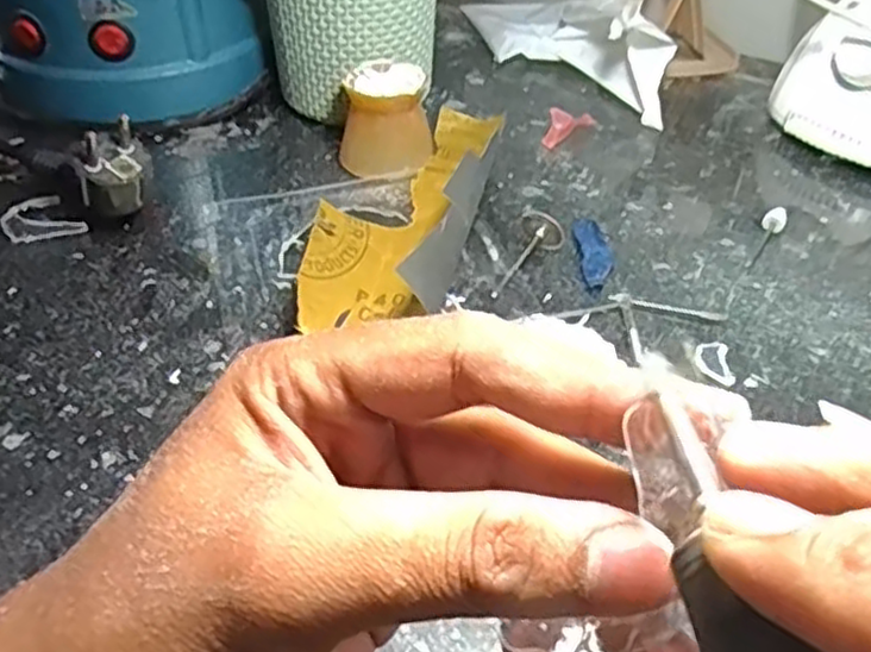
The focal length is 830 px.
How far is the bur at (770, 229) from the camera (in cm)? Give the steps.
Endpoints: (787, 213), (723, 309)
Physical span: about 5.3 cm
Apparent span = sqrt((787 - 723)^2 + (309 - 213)^2) = 115 px
Depth = focal length * physical span / apparent span = 830 * 5.3 / 115 = 38.3 cm
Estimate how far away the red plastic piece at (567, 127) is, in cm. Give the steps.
Endpoints: (541, 142), (590, 115)
Physical span: about 3.2 cm
Apparent span = sqrt((590 - 541)^2 + (142 - 115)^2) = 56 px
Depth = focal length * physical span / apparent span = 830 * 3.2 / 56 = 47.4 cm
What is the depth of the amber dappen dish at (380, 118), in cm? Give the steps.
Endpoints: (385, 60), (385, 175)
Physical span: about 6.0 cm
Apparent span = 175 - 60 = 115 px
Depth = focal length * physical span / apparent span = 830 * 6.0 / 115 = 43.3 cm
